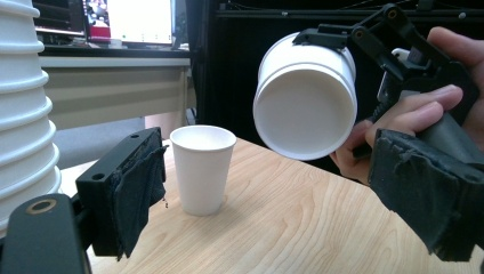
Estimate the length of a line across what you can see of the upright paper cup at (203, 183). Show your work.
Real size ≈ 12.9 cm
Edge pixels: (203, 126), (203, 215)
Apparent size = 215 − 126 = 89 px
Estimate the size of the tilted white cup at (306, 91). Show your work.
Real size ≈ 8.1 cm
Edge pixels: (295, 159), (315, 45)
Apparent size = √((315 − 295)² + (159 − 45)²) = 116 px
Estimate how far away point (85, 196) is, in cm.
6.6
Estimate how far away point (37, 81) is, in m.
0.110
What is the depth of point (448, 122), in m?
0.147
